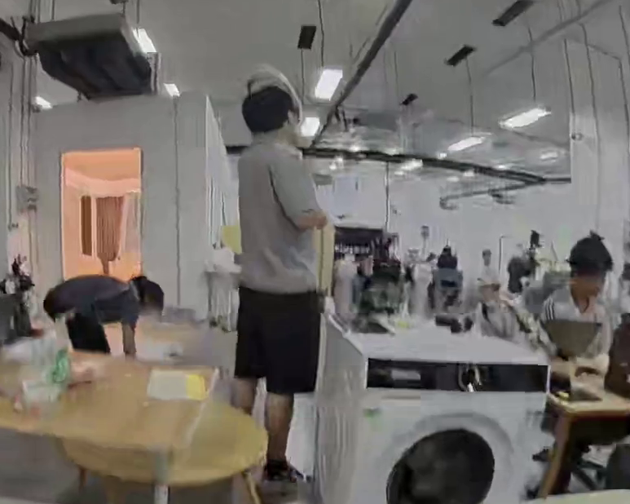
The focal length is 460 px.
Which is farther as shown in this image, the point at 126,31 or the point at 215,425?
the point at 126,31

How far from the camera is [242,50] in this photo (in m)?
7.642

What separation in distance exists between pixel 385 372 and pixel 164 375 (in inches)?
23.05

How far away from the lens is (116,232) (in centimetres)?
571.5

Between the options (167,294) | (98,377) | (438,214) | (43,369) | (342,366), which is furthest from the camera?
(438,214)

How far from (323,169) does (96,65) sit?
423.7 cm

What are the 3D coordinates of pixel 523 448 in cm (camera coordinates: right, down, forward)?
(65.3, 52.9, 124.1)

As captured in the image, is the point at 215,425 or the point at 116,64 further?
the point at 116,64

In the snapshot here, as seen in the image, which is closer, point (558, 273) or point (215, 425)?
point (215, 425)

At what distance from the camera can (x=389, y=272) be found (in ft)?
8.070

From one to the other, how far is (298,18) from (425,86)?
8.688 ft

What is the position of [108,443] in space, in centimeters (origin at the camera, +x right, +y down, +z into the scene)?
(-38.6, 35.9, 76.4)

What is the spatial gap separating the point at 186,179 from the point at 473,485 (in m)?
5.294

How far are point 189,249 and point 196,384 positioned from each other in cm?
491.1

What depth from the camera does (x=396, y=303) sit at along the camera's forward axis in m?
2.425

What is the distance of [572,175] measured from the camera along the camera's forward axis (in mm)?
6373

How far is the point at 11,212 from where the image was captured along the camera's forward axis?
4856mm

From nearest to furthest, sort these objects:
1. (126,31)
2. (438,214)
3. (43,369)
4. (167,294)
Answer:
(43,369)
(126,31)
(167,294)
(438,214)

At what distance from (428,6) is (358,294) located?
6492 millimetres

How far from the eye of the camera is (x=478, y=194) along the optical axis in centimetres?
850.8

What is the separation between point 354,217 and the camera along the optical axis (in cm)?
811.4

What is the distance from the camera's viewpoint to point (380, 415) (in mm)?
1161

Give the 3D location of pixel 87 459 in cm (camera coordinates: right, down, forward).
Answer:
(-66.2, 60.5, 115.3)
